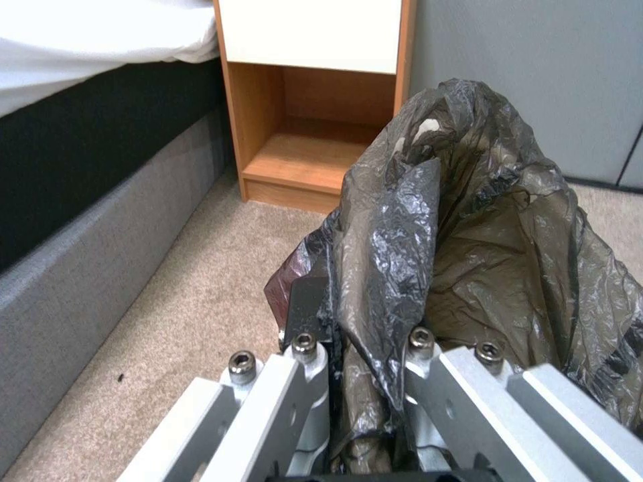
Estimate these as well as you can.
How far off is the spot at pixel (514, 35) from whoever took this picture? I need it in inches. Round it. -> I'd say 30 inches.
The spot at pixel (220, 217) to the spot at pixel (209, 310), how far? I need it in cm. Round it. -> Best guess: 24 centimeters.
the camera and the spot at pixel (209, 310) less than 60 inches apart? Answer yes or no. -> yes
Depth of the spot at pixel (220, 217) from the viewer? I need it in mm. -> The depth is 829 millimeters.
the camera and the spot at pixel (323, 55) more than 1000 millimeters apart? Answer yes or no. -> no
